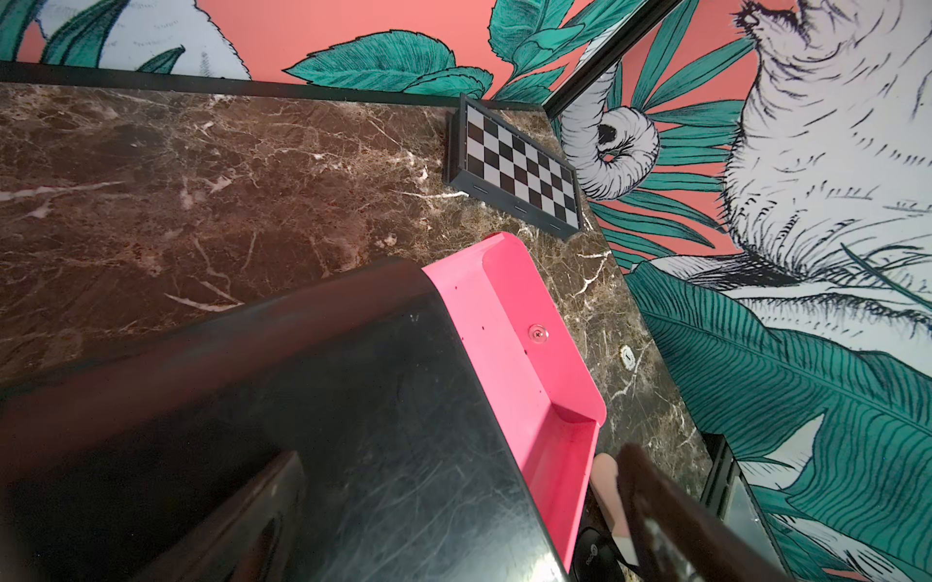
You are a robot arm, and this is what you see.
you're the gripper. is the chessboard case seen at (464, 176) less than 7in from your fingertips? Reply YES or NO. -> NO.
